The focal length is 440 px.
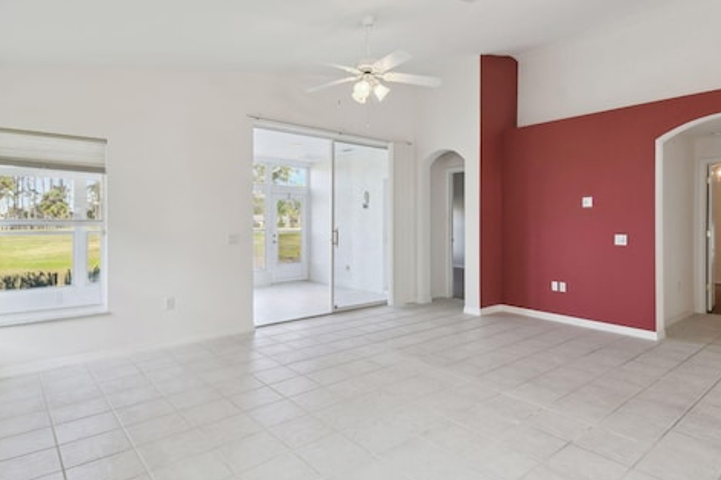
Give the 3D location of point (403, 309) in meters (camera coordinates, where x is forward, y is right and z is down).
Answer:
(6.43, 0.64, 1.01)

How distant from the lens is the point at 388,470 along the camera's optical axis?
2.33m

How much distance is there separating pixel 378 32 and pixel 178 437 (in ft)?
12.1

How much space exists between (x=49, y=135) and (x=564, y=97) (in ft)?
18.8

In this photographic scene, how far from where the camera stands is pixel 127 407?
323 cm

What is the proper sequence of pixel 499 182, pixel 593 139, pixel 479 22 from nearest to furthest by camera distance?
1. pixel 479 22
2. pixel 593 139
3. pixel 499 182

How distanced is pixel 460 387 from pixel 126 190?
357 centimetres

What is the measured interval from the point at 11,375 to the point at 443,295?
5575 mm

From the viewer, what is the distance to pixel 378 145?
649 cm

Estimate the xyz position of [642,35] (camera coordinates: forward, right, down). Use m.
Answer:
(4.84, 3.25, -2.36)

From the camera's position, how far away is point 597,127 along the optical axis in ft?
16.6

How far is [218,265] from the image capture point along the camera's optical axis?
4.95 meters

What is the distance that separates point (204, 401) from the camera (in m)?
3.29

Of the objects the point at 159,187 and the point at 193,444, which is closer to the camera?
the point at 193,444

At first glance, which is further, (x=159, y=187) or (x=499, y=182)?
(x=499, y=182)

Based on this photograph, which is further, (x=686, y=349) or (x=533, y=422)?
(x=686, y=349)

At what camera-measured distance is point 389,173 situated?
6.55 metres

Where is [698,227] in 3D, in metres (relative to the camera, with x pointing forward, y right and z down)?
(5.87, 4.71, -0.18)

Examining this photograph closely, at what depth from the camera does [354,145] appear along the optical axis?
674 cm

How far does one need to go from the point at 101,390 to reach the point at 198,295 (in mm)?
1445

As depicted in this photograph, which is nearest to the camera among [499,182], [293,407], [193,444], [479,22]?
[193,444]

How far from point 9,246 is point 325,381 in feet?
9.76

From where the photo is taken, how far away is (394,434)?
2696mm
